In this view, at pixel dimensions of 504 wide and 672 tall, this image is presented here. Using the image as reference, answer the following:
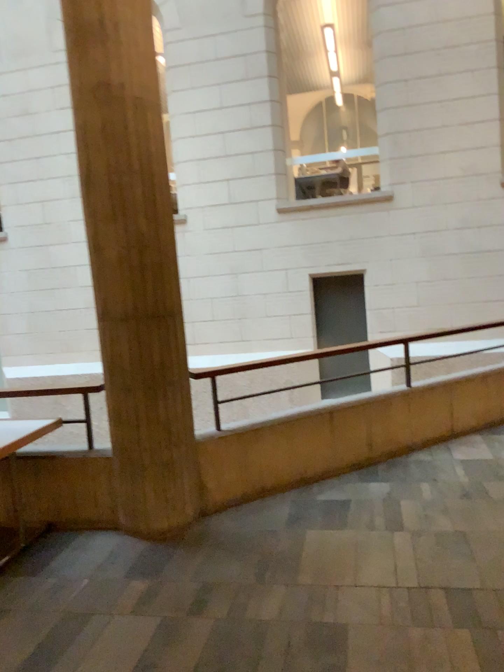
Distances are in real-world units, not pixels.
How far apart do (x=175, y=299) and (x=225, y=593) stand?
1.73 m

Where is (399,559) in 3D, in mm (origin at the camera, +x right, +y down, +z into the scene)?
(775, 1195, 2949)

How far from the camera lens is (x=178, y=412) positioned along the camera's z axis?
11.6ft

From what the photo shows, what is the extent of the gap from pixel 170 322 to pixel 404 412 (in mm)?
2259

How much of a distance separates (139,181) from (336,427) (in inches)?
92.6

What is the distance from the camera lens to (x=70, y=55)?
3.26 m

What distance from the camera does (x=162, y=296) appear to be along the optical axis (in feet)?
11.3

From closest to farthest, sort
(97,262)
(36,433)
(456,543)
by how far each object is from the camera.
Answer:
(456,543) < (97,262) < (36,433)

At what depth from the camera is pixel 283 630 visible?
2430 millimetres

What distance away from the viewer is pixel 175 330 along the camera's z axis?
11.5 ft

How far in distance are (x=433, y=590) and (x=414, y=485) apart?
4.21 feet

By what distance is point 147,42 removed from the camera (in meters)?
3.29

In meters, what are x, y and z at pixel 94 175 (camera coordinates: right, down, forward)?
(-0.94, -0.94, 3.29)

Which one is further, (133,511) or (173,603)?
(133,511)

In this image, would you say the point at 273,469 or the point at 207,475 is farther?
the point at 273,469

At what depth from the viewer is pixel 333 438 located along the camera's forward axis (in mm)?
4328

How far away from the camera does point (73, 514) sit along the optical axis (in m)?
3.74

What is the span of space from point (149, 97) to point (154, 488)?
2377 mm

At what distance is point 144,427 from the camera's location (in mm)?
3422

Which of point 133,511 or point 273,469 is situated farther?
point 273,469

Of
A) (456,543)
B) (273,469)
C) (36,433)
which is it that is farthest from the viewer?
(273,469)

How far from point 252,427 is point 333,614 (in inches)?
62.8

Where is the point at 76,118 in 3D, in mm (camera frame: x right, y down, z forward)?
(-1046, -1276, 3285)
